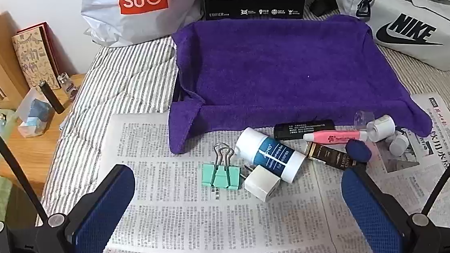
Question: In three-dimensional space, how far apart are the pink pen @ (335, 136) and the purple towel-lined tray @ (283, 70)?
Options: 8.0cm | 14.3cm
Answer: 14.3cm

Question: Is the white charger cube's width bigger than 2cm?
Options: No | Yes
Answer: Yes

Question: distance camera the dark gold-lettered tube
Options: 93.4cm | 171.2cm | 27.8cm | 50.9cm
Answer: 27.8cm

